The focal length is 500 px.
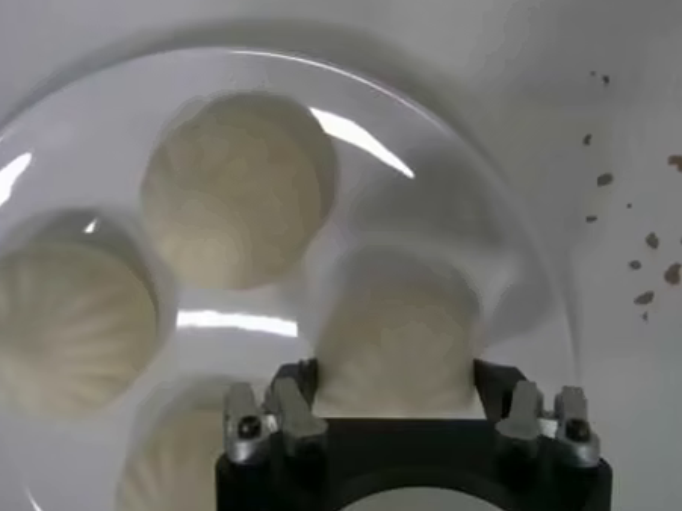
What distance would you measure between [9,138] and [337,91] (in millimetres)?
147

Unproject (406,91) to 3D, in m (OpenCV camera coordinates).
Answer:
(0.033, -0.082, 0.246)

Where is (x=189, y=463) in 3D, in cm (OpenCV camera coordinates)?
(-7.5, 10.4, 25.2)

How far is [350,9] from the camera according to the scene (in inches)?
9.63

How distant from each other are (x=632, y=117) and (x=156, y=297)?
0.840 ft

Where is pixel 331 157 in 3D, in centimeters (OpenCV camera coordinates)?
(-0.4, -4.6, 23.5)

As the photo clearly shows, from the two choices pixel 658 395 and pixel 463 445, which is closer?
pixel 463 445

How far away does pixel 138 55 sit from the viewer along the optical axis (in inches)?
9.89

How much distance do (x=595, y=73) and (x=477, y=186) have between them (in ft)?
0.297

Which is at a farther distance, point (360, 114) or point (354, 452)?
point (360, 114)

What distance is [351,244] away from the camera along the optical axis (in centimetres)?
24.6

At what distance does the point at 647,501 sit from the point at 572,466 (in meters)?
0.162

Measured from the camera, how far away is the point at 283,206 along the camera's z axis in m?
0.216

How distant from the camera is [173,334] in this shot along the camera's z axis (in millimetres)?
253

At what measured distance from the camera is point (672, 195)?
0.241 metres

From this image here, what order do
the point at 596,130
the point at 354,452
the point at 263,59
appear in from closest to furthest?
the point at 354,452
the point at 263,59
the point at 596,130

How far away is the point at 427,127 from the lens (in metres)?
0.221

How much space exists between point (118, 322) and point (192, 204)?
0.211 feet

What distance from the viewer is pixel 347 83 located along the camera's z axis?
0.728ft

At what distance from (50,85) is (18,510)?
0.687 ft

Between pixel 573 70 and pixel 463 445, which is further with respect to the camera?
pixel 573 70

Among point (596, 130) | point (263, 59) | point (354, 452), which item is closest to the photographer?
point (354, 452)

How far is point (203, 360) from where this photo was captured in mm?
254
